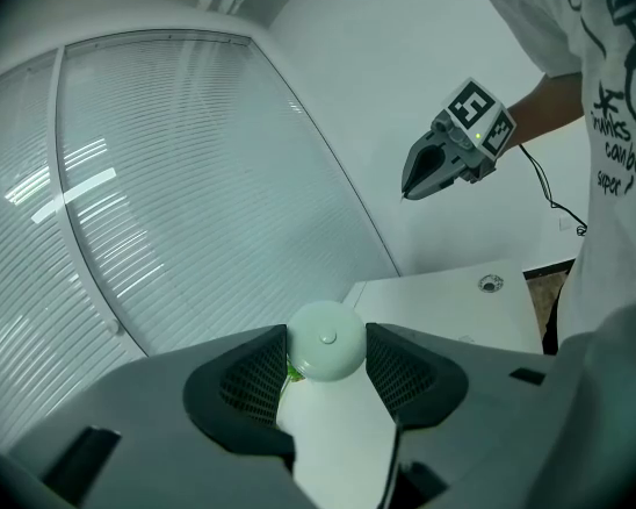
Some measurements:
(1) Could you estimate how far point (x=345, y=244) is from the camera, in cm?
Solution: I'd say 85.9cm.
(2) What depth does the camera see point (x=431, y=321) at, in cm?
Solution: It's roughly 39.8cm from the lens.
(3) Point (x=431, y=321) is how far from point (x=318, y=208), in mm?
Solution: That's roughly 623mm.
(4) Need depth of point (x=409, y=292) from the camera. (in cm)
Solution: Looks like 54.0cm.
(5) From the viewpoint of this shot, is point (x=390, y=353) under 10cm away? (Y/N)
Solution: Y.
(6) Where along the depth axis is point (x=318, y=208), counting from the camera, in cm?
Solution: Roughly 78.4cm.
